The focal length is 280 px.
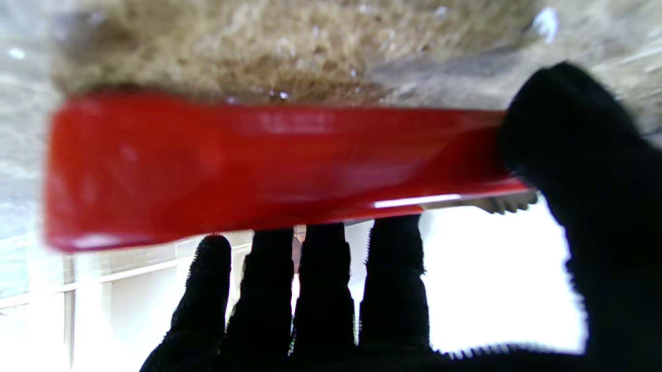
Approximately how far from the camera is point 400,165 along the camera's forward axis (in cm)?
7.4

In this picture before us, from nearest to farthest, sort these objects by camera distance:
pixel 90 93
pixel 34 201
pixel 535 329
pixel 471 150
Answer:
pixel 90 93, pixel 471 150, pixel 34 201, pixel 535 329

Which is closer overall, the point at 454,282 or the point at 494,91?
the point at 494,91

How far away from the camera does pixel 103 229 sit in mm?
58

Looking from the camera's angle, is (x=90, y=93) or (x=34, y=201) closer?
(x=90, y=93)

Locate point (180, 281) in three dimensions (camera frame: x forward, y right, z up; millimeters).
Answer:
(571, -288, -196)

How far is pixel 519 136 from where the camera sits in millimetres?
69

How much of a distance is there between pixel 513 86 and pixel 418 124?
0.139ft

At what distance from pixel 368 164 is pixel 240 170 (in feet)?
0.10

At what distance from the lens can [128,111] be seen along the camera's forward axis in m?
0.05

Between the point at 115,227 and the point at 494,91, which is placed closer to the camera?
the point at 115,227

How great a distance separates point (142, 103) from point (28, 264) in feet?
0.88

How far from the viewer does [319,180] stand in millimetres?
69

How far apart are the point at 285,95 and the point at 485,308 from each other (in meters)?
0.61

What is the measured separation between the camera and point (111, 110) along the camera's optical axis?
2.07 inches

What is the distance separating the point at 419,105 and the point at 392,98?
16mm

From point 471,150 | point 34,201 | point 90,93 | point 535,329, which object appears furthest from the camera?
point 535,329

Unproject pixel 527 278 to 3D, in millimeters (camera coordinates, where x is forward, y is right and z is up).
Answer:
(535, 391, -179)

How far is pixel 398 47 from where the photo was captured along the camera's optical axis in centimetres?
6.1

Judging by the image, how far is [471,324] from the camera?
1.717 feet

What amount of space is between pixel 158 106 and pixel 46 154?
4.5 cm

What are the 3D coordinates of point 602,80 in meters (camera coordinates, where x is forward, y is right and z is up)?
(0.103, 0.104, 0.039)

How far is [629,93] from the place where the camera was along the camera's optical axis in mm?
123
